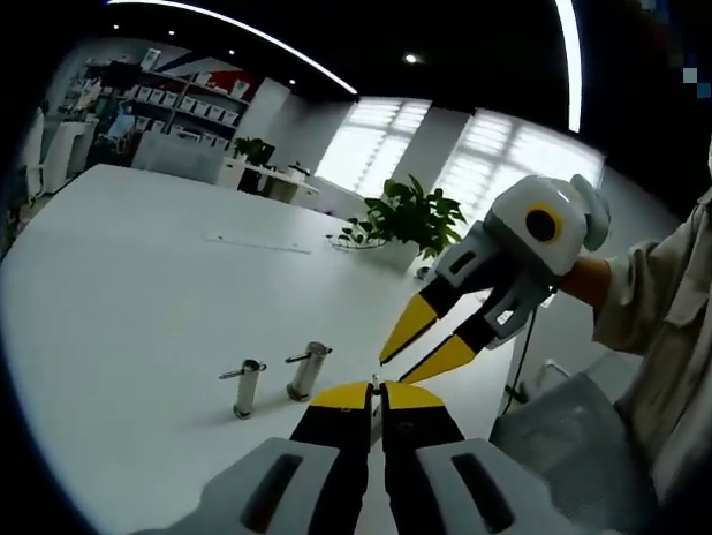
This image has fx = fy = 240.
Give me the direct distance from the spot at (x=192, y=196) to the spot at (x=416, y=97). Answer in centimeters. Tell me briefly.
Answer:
Best guess: 353.7 cm.
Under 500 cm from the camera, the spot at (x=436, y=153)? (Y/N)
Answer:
Y.
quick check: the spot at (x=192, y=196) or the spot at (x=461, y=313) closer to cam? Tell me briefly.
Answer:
That would be the spot at (x=192, y=196).
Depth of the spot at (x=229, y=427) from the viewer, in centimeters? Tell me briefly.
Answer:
Close to 14.9 cm.
